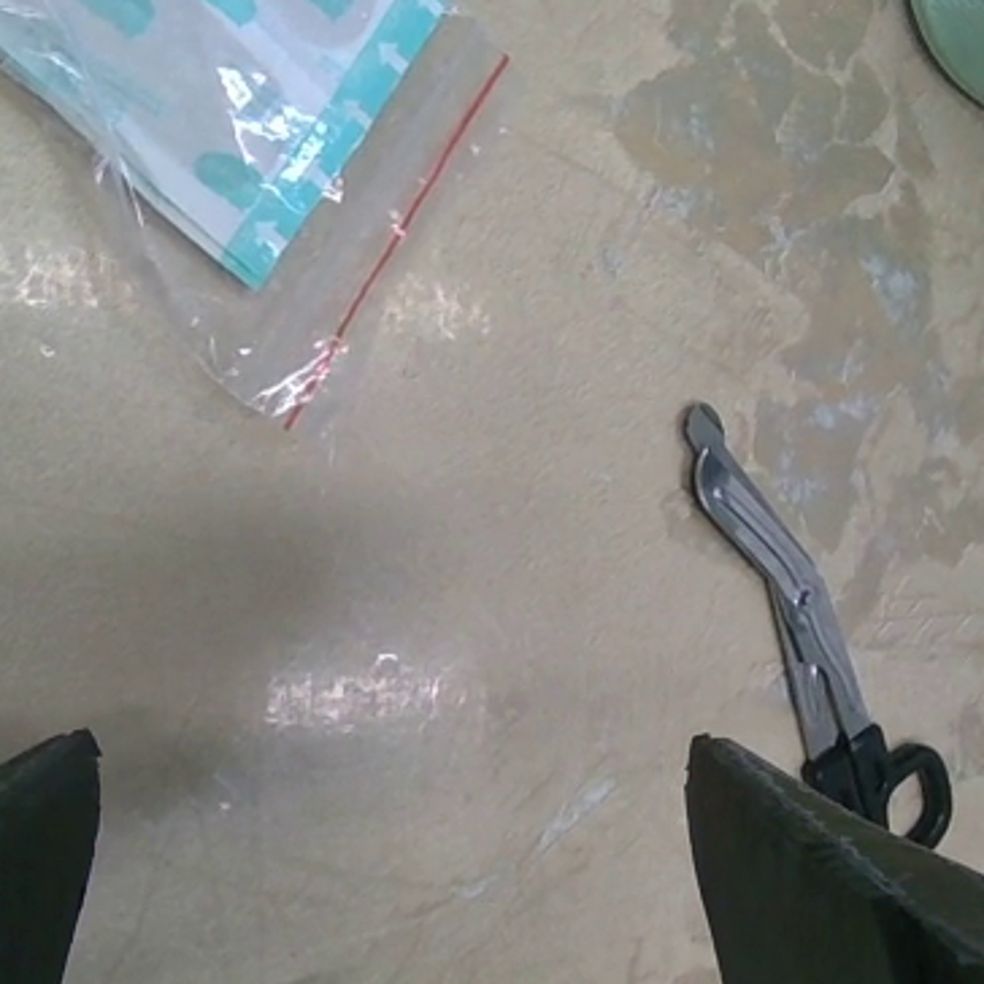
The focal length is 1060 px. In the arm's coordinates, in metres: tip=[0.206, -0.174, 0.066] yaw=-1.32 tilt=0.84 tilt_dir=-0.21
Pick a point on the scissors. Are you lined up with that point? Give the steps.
Scissors: pixel (852, 766)
Where the gripper would land if it went straight down: (267, 686)
Offset right in the picture ≈ 0.155 m
Offset up in the picture ≈ -0.033 m
Picture right, in the arm's axes = (cos(yaw), sin(yaw)) = (cos(-1.32), sin(-1.32)) = (0.248, -0.969)
Picture up, in the arm's axes = (-sin(yaw), cos(yaw)) = (0.969, 0.248)
Move = offset right × picture right + offset up × picture up = 0.155 × (0.248, -0.969) + (-0.033) × (0.969, 0.248) = (0.006, -0.158) m
New position = tip + move = (0.206, -0.174) + (0.006, -0.158) = (0.212, -0.332) m
Distance to move = √(0.006² + (-0.158)²) = 0.158 m
Lined up (within 0.02 m)? 0.158 ≥ 0.02, so no
